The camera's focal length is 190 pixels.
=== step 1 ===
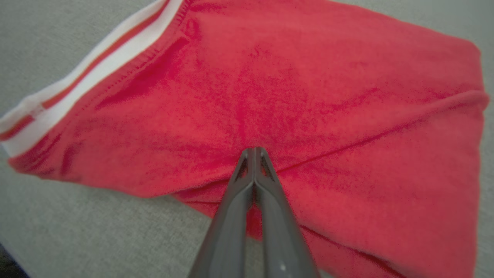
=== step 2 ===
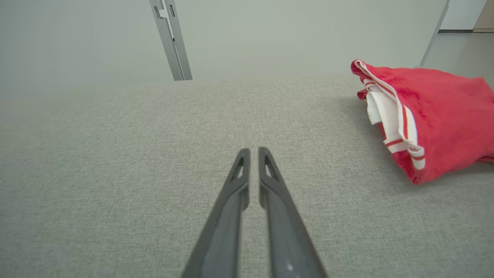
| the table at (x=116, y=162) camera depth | 8.9 inches |
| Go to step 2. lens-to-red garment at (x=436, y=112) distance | 7.4 inches |
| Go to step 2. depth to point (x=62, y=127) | 11.8 inches |
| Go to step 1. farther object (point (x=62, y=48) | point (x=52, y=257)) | point (x=62, y=48) |
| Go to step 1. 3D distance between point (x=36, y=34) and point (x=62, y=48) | 1.9 inches |
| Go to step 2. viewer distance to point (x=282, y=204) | 2.6 inches |
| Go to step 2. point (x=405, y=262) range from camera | 5.5 inches |
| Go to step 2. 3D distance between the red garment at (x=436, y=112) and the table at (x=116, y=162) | 14.1 inches |
